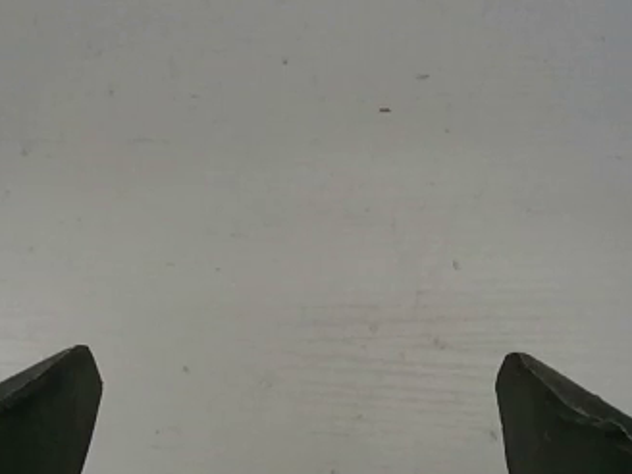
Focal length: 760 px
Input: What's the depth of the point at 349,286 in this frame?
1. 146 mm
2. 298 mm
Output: 2
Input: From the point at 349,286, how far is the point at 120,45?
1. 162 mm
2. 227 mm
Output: 1
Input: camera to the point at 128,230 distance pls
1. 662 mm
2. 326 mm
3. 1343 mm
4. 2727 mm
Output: 2
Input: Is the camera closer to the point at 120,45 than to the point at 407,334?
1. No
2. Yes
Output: 1
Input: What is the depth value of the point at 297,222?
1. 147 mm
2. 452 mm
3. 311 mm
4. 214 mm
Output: 3
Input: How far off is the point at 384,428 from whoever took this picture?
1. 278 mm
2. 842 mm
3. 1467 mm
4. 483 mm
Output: 1
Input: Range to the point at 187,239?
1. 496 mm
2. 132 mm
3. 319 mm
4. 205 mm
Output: 3
